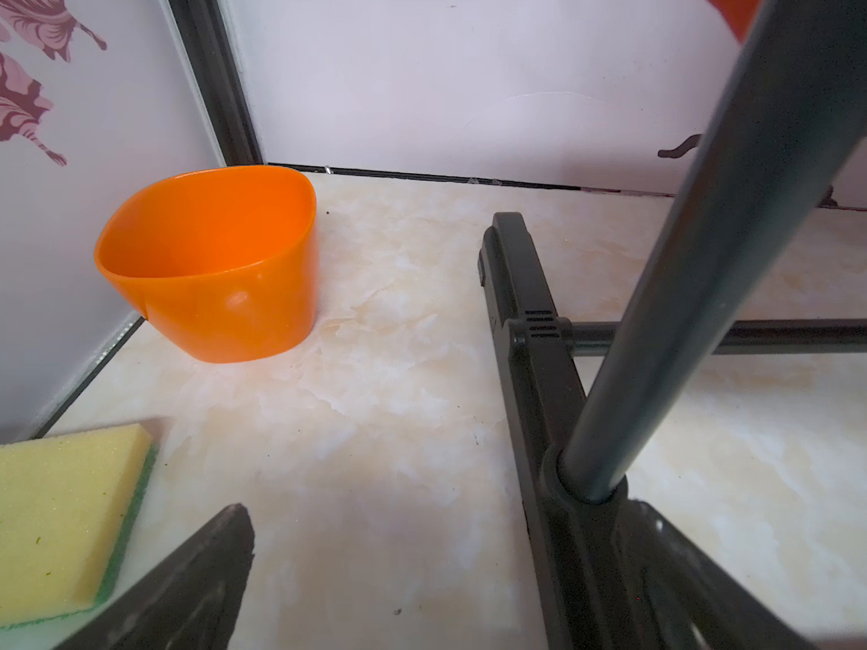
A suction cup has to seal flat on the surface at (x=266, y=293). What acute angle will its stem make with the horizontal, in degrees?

7

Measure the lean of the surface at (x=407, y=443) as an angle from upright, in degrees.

90

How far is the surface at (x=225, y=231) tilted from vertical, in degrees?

13

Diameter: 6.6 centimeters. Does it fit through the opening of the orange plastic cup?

Yes.

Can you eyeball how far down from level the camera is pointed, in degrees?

46

